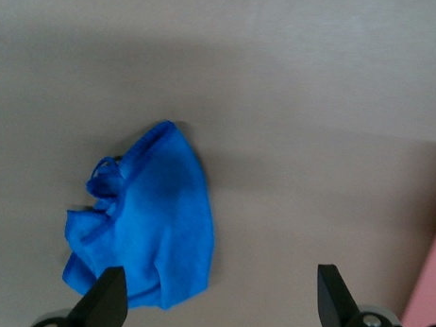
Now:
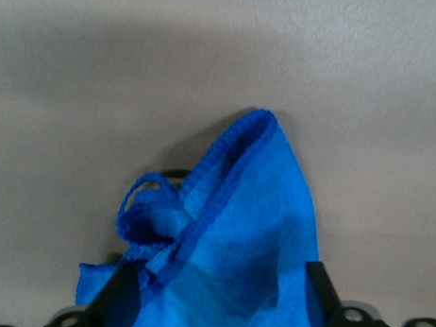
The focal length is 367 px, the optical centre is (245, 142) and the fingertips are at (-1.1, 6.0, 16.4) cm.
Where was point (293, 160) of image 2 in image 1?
[189, 149]
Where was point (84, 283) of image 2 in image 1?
[69, 222]
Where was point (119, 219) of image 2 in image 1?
[86, 181]
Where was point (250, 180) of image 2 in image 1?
[158, 160]
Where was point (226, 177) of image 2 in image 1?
[142, 157]
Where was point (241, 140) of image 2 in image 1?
[155, 138]
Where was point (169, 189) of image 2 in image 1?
[115, 165]
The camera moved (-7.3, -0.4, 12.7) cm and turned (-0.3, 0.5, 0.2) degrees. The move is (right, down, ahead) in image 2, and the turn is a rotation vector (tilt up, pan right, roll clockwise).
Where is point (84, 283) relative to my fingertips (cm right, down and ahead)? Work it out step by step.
Same point in image 1: (69, 222)
Lens distortion: small
With the camera's turn undone = (69, 222) rotated by (0.3, -0.5, -0.2) degrees = (66, 221)
Parallax in y = 221 - 283 = -62 px
Pixels from centre = 221 - 142 = 79 px
Depth = (focal length · move down - pixels from centre · move ahead) / parallax = (367 · (-0.4) - 79 · 12.7) / (-62) = (-146.8 - 1003.3) / (-62) = -1150.1 / (-62) = 18.5 cm
Right of the camera = (x - centre x) · depth / focal length = (84 - 245) · 18.5 / 367 = -8.1 cm
Down from the camera = (y - centre y) · depth / focal length = (283 - 142) · 18.5 / 367 = 7.1 cm
Offset = (right, down, depth) - fingertips = (-8.1, 7.1, 18.5) - (-1.1, 6.0, 16.4) = (-7.0, 1.1, 2.1) cm
If I closed now, would that point be between the fingertips? no
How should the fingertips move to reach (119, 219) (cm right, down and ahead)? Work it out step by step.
Same point in image 1: (86, 181)
Lens distortion: small
With the camera's turn undone = (86, 181) rotated by (0.3, -0.5, -0.2) degrees = (82, 180)
Parallax in y = 180 - 219 = -39 px
Pixels from centre = 180 - 142 = 38 px
Depth = (focal length · move down - pixels from centre · move ahead) / parallax = (367 · (-0.4) - 38 · 12.7) / (-39) = (-146.8 - 482.6) / (-39) = -629.4 / (-39) = 16.1 cm
Right of the camera = (x - centre x) · depth / focal length = (119 - 245) · 16.1 / 367 = -5.5 cm
Down from the camera = (y - centre y) · depth / focal length = (219 - 142) · 16.1 / 367 = 3.4 cm
Offset = (right, down, depth) - fingertips = (-5.5, 3.4, 16.1) - (-1.1, 6.0, 16.4) = (-4.4, -2.6, -0.3) cm
If I closed now, would that point be between the fingertips? no
